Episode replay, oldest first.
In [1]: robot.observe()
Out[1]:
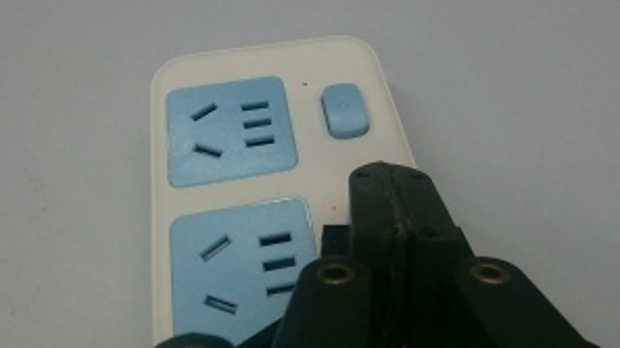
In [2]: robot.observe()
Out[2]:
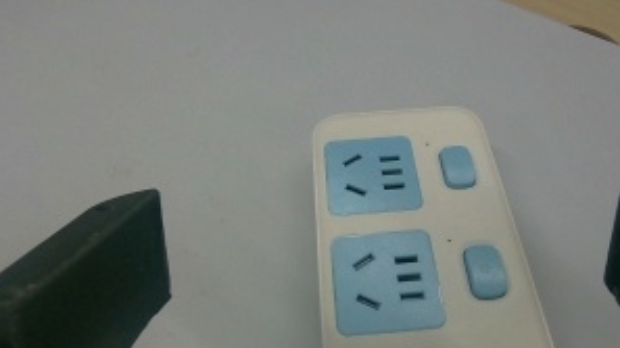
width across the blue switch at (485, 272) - 12 mm
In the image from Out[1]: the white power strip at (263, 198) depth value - 117 mm
